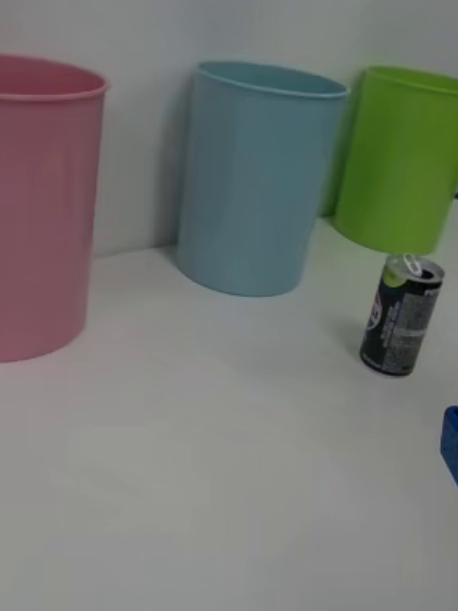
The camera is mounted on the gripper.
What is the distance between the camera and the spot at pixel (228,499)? Close to 41.0 cm.
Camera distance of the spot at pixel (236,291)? I'd estimate 64.3 cm.
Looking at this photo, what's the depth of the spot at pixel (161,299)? About 62.0 cm from the camera.
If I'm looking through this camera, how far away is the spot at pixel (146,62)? The spot at pixel (146,62) sits about 59.5 cm away.
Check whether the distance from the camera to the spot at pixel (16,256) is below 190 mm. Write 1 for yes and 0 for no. 0
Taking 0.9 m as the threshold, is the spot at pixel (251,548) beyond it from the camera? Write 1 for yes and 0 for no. 0
